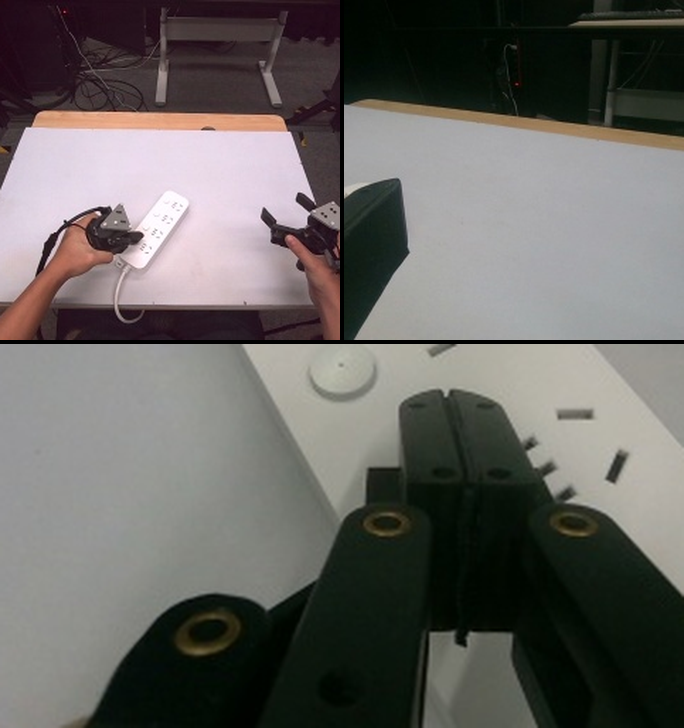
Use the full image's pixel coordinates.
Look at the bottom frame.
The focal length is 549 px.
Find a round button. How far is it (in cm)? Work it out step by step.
Position in the image: (344, 370)
Opposite edges: (309, 370), (374, 370)
Size in pixels = 374 - 309 = 65 px
True size ≈ 1.4 cm
Depth = focal length × true size / size in pixels = 549 × 1.4 / 65 = 11.8 cm
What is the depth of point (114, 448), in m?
0.149
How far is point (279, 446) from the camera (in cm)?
14.7
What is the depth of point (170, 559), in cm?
13.6
